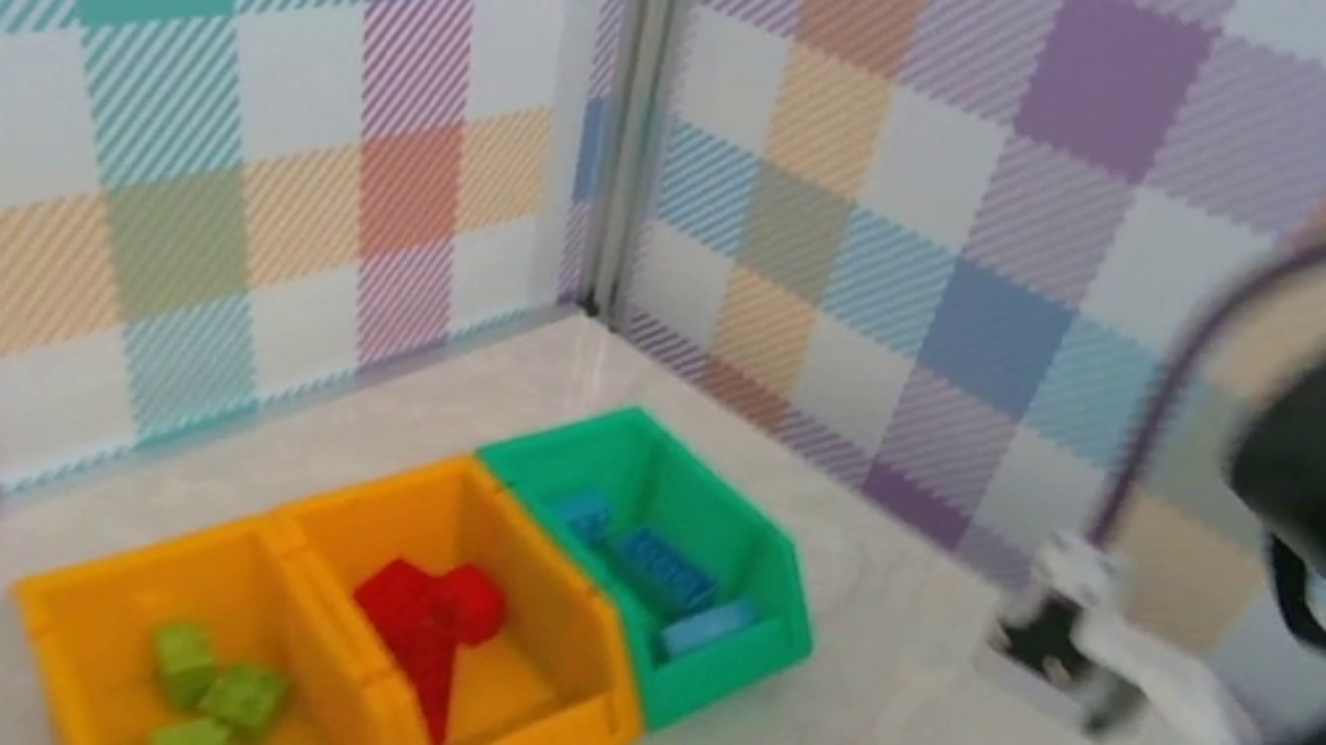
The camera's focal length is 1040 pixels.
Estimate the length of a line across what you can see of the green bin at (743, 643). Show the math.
True size ≈ 18.3 cm
Opposite edges: (587, 420), (749, 683)
Apparent size = √((749 − 587)² + (683 − 420)²) = 309 px
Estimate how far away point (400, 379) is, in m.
0.77
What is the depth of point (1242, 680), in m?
0.67
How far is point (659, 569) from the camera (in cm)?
61.7
